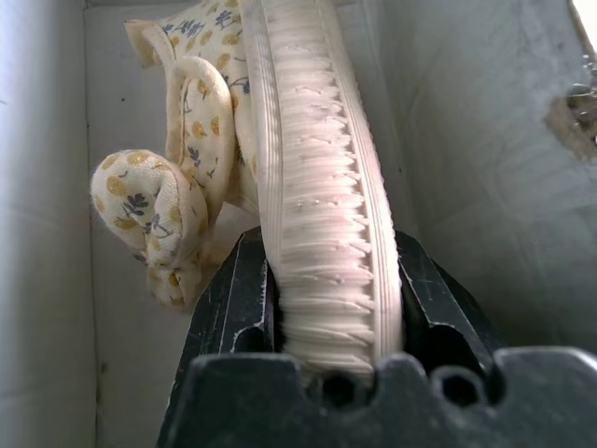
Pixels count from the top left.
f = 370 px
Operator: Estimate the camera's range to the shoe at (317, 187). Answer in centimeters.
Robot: 6.4 cm
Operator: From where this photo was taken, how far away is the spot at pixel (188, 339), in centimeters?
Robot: 6.1 cm
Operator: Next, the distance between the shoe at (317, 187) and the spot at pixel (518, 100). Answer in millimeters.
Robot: 44 mm
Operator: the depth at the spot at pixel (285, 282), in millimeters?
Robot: 63 mm
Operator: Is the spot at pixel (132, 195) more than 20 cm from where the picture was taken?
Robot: no
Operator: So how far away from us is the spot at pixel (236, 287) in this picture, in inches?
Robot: 2.5 in
